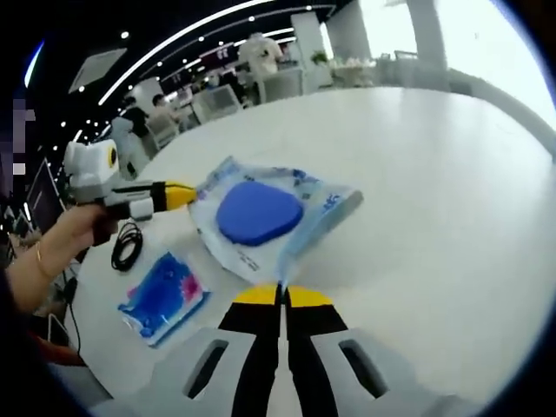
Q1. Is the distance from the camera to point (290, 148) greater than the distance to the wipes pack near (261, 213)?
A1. yes

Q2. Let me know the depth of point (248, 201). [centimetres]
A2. approx. 19.7 centimetres

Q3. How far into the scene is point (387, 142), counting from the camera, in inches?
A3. approx. 12.9 inches

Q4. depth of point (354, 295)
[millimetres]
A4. approx. 153 millimetres

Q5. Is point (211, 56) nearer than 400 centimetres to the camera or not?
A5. yes

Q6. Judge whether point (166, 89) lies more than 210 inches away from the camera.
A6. no

